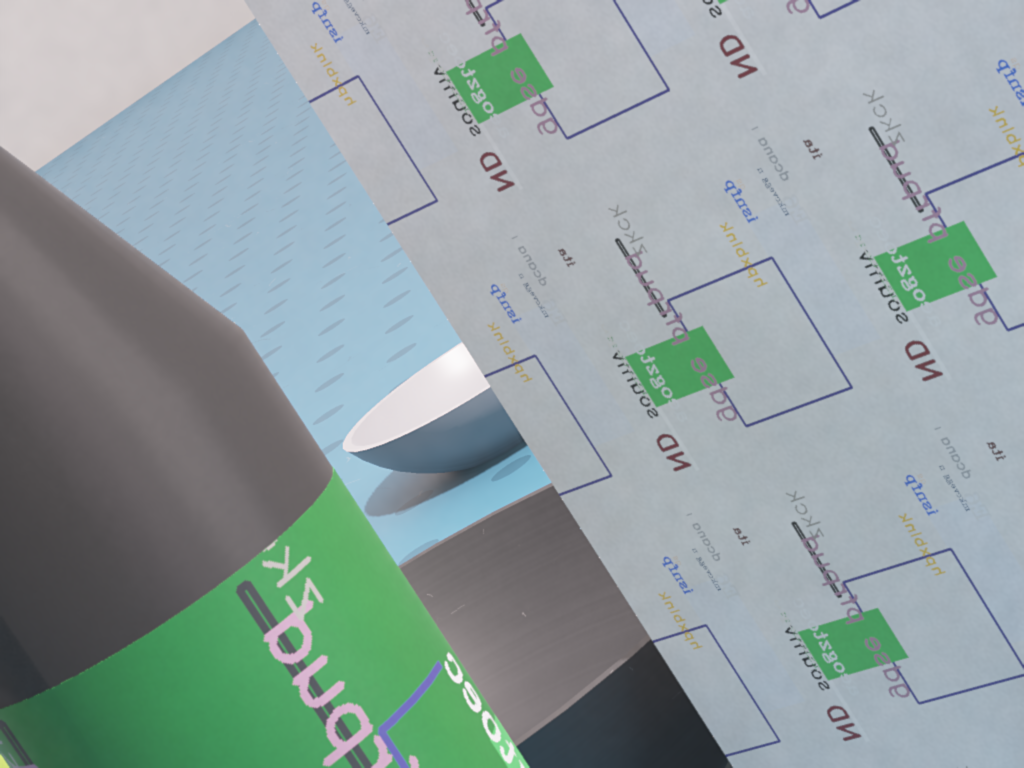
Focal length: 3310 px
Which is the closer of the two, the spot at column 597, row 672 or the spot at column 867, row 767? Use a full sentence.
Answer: From the camera's viewpoint, the closer of the spot at column 597, row 672 and the spot at column 867, row 767 is the spot at column 867, row 767.
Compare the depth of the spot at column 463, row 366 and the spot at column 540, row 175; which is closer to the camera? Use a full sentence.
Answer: The nearer to the camera, of the spot at column 463, row 366 and the spot at column 540, row 175, is the spot at column 540, row 175.
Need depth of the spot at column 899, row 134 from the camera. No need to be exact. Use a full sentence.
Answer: The spot at column 899, row 134 is at a depth of 47 cm.
